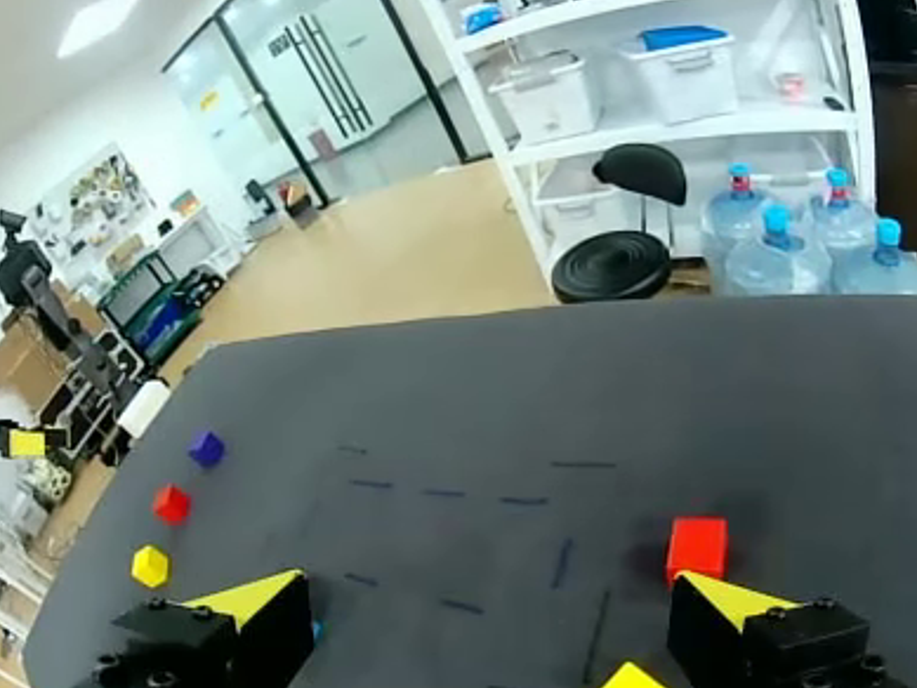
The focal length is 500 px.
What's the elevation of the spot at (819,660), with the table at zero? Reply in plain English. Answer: Its height is 0.184m.
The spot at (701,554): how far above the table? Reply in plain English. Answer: It's 0.029m up.
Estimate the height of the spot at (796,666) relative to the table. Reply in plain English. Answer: It's 0.186m up.
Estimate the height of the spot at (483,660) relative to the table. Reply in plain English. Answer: Its height is 0.000m.
